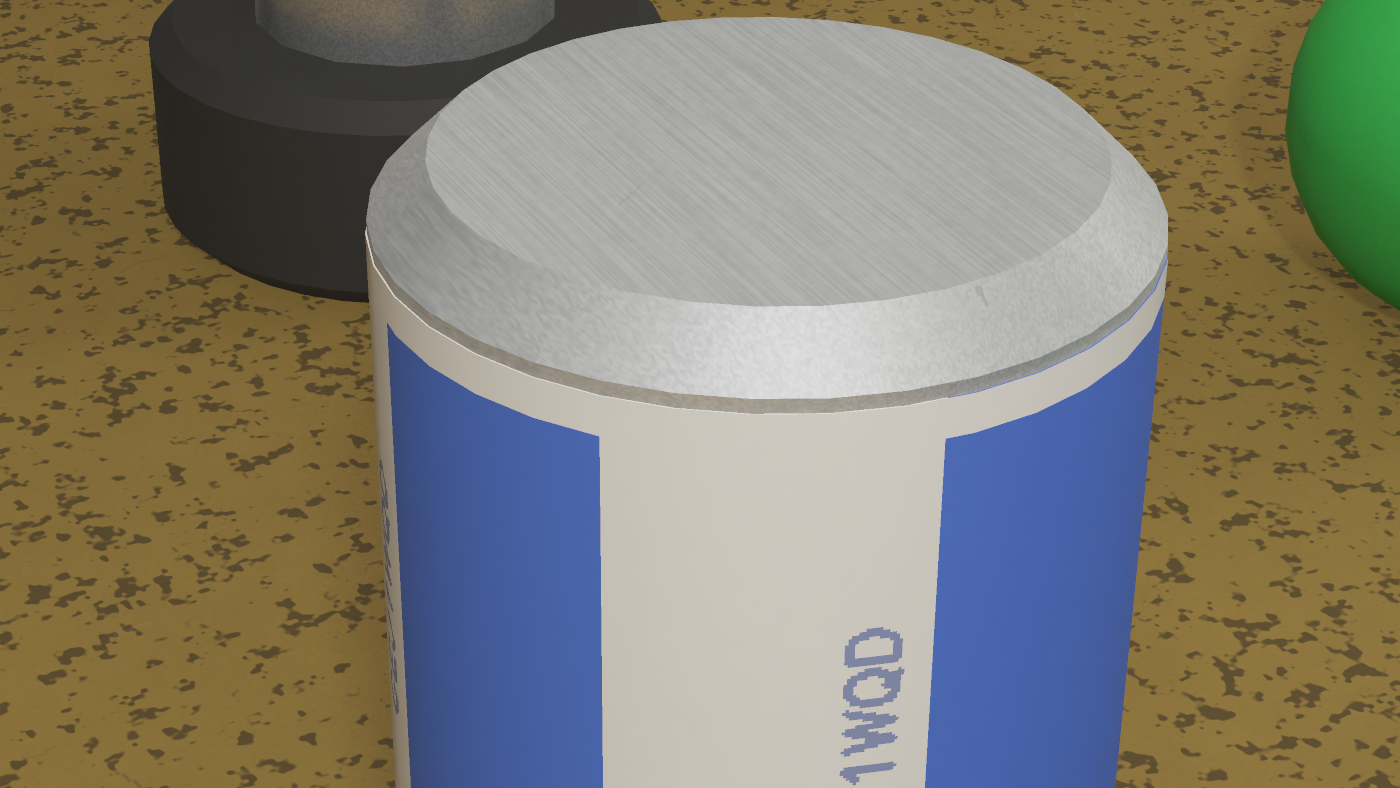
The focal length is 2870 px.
- Let me know the depth of pixel (1022, 66). Measure in inches. Round it. Spell it out.
- twenty-one inches
- Pixel (1048, 80) or pixel (710, 703): which one is nearer the camera?
- pixel (710, 703)
- Please tell me the depth of pixel (776, 431) as seen from the camera. Measure in inches. Round it. Spell it out.
- seven inches
